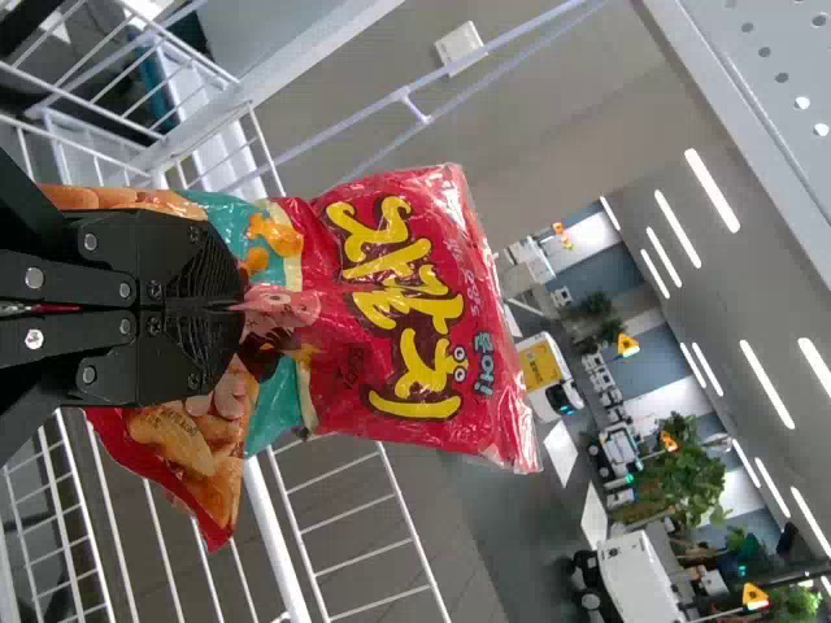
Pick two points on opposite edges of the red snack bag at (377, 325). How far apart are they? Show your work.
True size ~ 12.2 cm
Edge pixels: (343, 186), (406, 442)
Apparent size = sqrt((406 - 343)**2 + (442 - 186)**2) = 264 px
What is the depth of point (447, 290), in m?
0.228
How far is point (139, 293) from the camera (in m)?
0.139
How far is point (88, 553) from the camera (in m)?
0.409
